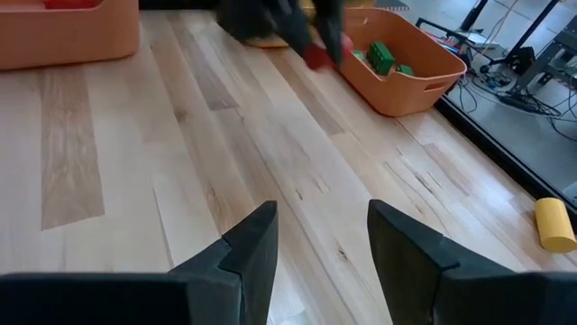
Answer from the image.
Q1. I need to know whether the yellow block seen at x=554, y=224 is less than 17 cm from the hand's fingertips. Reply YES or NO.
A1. NO

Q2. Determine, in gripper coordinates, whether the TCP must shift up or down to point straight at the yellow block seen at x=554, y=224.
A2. down

